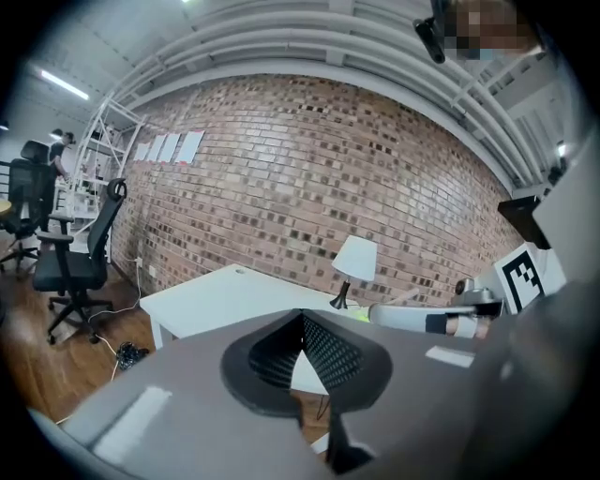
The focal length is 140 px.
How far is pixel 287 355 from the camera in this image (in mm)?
81

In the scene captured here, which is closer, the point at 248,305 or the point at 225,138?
the point at 248,305

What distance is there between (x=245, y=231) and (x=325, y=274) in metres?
0.557

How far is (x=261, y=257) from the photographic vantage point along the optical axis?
838mm

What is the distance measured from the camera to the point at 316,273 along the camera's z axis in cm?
82.3

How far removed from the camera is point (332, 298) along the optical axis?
0.749 m

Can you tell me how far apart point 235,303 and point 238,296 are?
46mm

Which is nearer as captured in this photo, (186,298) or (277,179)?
(186,298)

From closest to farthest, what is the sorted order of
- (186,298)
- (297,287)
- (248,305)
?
(186,298), (248,305), (297,287)

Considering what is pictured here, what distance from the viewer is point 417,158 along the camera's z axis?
30.28 inches

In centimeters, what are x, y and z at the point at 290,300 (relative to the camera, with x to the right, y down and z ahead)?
(-4.2, 27.8, 60.7)

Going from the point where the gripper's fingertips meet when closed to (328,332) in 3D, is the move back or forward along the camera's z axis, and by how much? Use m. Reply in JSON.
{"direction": "back", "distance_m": 0.035}

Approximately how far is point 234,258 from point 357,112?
1349mm

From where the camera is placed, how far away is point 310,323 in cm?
9.7

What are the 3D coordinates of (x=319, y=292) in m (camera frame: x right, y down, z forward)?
(0.116, 0.312, 0.797)

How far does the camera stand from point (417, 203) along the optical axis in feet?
2.554

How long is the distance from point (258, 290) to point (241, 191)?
1.994 ft

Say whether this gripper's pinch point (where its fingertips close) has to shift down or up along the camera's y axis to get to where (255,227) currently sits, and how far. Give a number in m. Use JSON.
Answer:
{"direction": "up", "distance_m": 0.125}

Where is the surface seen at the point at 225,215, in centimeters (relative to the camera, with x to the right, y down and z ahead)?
(-47.7, -15.5, 84.5)

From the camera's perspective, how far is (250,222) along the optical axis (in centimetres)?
83.7

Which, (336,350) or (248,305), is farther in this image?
(248,305)

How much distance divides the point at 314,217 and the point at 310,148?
1.470ft

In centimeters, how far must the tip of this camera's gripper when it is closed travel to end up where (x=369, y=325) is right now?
5.1

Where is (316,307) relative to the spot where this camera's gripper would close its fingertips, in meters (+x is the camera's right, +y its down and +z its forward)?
(0.069, 0.258, 0.497)

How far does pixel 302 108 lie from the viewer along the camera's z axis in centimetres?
80.3

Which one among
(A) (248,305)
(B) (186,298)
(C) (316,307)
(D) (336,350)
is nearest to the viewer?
(D) (336,350)

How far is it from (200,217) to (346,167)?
102.4cm
